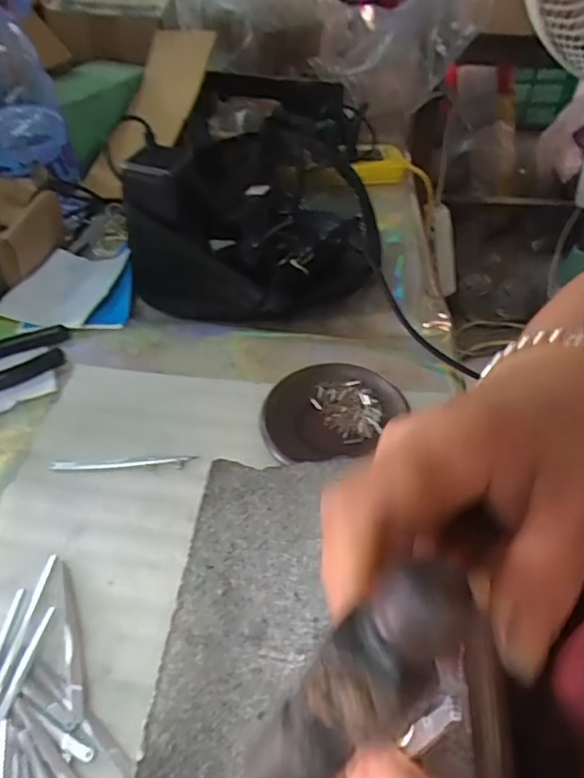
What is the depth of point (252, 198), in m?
0.559
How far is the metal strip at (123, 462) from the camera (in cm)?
44.2
